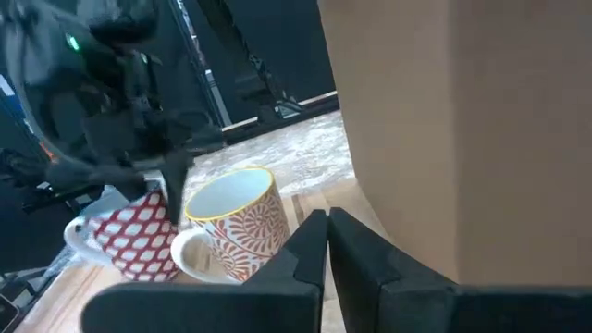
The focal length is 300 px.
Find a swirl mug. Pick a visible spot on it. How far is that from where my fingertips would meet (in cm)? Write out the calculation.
Where the fingertips would meet: at (328, 221), depth ≈ 10.9 cm
Swirl mug: at (235, 213), depth ≈ 24.5 cm
Ahead = object depth - fingertip depth = 24.5 - 10.9 = 13.6 cm
Right of the fingertips ≈ -6.2 cm
Down from the fingertips ≈ 1.7 cm
Straight-line distance = √(ahead² + right² + down²) = √(13.6² + (-6.2)² + 1.7²) = 15.0 cm
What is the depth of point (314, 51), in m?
1.232
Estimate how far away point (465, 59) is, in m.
0.113
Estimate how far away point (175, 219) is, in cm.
34.7
